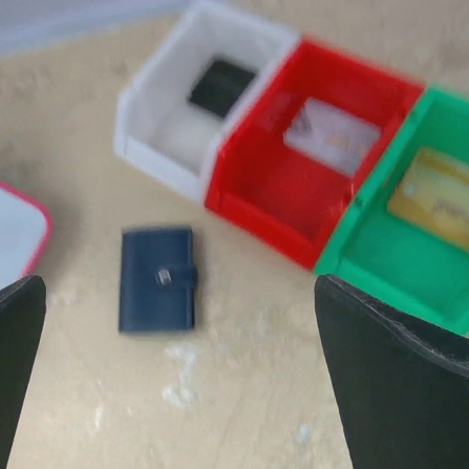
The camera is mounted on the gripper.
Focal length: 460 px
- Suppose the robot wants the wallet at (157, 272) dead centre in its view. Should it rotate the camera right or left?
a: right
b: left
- b
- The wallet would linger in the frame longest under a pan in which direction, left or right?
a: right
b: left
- b
